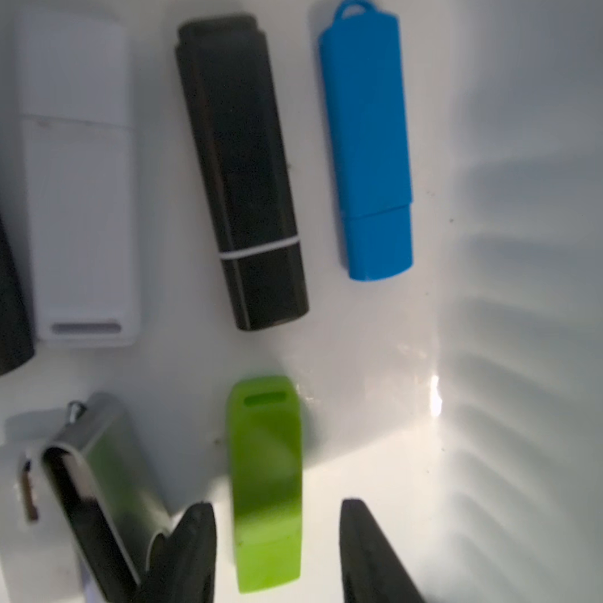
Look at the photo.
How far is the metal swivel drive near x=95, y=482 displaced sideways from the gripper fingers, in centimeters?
3.9cm left.

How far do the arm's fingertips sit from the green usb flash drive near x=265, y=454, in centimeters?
1.0cm.

